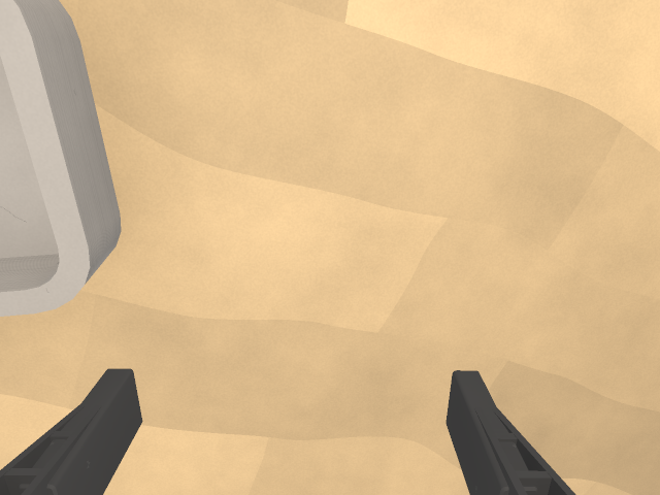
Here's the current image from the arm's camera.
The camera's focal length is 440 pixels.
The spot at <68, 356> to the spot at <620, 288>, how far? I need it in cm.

22.5cm

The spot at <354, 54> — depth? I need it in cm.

13.8cm

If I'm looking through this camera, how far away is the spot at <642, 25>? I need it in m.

0.146m

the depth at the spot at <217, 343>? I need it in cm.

17.4cm

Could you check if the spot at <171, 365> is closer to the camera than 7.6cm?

nope

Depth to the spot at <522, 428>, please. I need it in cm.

21.3cm

